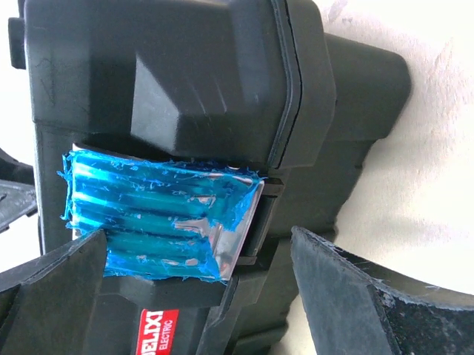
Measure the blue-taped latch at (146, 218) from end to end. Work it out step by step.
Physical size ≈ 8.2 cm
Edge pixels: (66, 209), (246, 230)
Size in pixels = sqrt((246 - 66)^2 + (230 - 209)^2) = 181 px
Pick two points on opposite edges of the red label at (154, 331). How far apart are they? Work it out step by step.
Physical size ≈ 2.4 cm
Edge pixels: (139, 330), (173, 334)
Size in pixels = sqrt((173 - 139)^2 + (334 - 330)^2) = 34 px
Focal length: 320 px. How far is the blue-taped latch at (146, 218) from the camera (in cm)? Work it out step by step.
Distance = focal length * physical size / size in pixels = 320 * 8.2 / 181 = 14.5 cm
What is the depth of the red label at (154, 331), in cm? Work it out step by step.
Distance = focal length * physical size / size in pixels = 320 * 2.4 / 34 = 22.6 cm
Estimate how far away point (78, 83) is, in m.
0.12
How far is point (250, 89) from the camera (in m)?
0.13
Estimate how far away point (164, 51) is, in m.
0.12
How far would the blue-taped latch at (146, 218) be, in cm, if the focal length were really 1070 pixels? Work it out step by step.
Distance = focal length * physical size / size in pixels = 1070 * 8.2 / 181 = 48.5 cm
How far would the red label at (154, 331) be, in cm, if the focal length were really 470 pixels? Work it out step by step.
Distance = focal length * physical size / size in pixels = 470 * 2.4 / 34 = 33.2 cm
